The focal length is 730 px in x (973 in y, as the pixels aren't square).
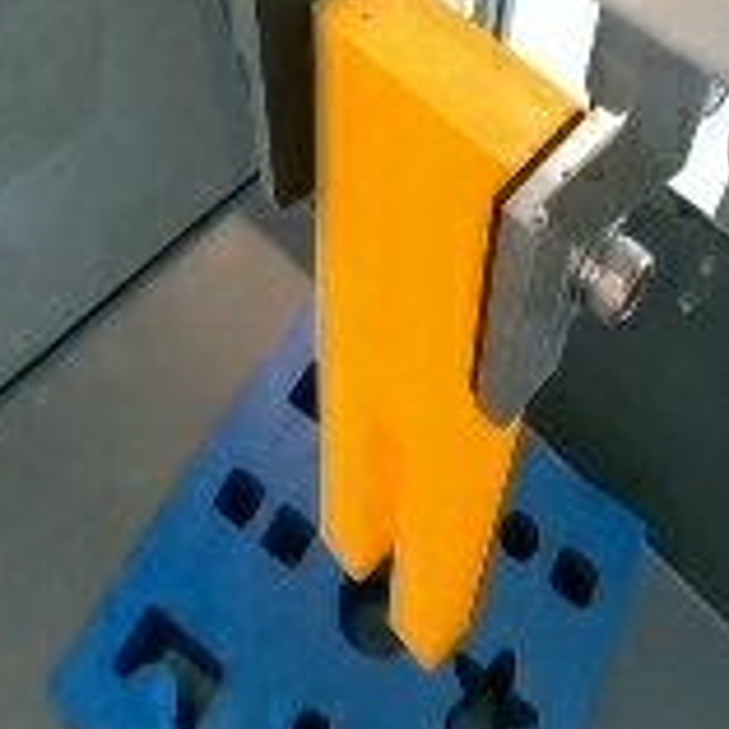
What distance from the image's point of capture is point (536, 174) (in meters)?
0.11

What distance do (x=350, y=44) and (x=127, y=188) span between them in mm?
423

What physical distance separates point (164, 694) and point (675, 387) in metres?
0.30

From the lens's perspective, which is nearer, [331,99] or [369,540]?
[331,99]

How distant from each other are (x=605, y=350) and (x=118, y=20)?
14.74 inches

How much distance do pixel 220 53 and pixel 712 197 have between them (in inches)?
14.03

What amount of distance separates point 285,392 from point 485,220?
311mm

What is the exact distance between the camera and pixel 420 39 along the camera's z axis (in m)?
0.13

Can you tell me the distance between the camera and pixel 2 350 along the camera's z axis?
0.48 meters

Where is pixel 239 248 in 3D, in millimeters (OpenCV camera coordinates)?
(-93, -64, 542)

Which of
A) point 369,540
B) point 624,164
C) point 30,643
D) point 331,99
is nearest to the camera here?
point 624,164

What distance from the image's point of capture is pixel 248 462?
406 millimetres

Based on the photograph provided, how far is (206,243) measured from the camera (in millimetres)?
542

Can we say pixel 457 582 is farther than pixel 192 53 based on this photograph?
No

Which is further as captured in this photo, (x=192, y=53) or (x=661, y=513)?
(x=192, y=53)

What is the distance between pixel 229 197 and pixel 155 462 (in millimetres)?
179

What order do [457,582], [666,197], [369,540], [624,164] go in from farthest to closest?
[666,197]
[369,540]
[457,582]
[624,164]

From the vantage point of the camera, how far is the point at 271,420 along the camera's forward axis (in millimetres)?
419

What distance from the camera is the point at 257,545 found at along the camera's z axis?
1.261 ft

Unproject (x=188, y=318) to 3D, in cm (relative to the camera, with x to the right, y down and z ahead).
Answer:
(-12.4, -2.4, 51.2)

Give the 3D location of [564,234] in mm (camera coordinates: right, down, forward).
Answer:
(30, -15, 109)

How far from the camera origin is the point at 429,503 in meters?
0.18

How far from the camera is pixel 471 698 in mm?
385
